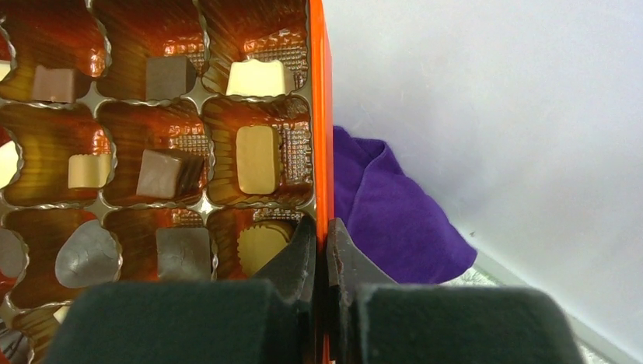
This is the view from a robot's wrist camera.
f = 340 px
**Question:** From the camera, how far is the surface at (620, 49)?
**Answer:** 23.3 centimeters

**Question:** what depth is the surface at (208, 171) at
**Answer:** 16.7 centimeters

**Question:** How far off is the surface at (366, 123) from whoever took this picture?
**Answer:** 39.5 centimeters

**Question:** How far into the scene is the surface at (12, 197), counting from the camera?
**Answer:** 15.1 centimeters

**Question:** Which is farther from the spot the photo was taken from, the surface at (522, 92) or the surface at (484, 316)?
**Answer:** the surface at (522, 92)

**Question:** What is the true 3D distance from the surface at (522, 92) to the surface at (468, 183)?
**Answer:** 11.9 centimeters

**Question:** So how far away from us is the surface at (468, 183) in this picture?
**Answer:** 37.4 centimeters

